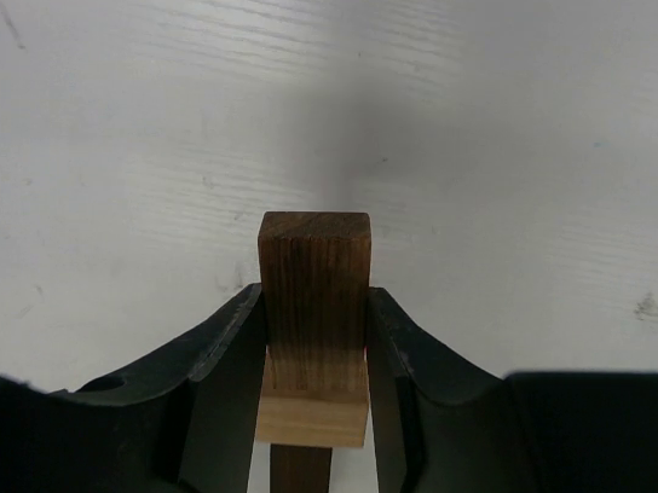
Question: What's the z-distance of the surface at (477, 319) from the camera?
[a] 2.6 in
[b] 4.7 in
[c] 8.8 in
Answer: c

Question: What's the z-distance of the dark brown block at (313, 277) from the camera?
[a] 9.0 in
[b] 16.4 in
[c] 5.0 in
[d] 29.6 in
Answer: c

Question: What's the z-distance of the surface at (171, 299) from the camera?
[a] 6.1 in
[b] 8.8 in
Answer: b

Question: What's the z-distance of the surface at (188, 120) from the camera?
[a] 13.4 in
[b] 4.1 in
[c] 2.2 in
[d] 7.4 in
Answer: d

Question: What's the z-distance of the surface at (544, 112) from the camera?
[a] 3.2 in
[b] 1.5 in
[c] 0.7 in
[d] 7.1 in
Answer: d

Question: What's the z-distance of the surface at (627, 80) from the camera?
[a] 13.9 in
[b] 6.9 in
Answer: b

